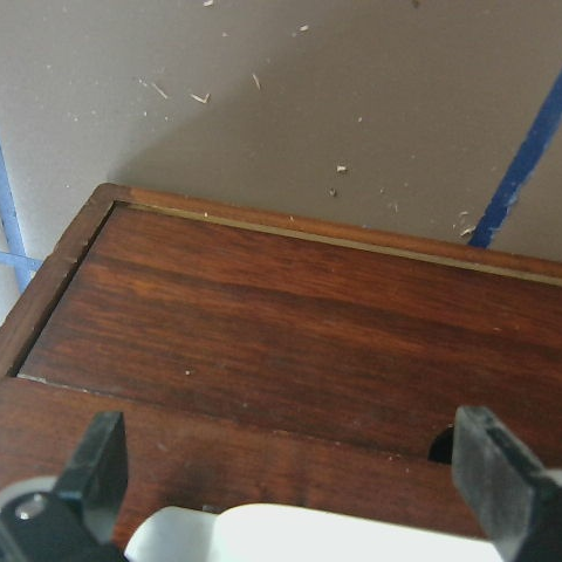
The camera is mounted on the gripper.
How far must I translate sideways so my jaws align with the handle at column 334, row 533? 1.3 centimeters right
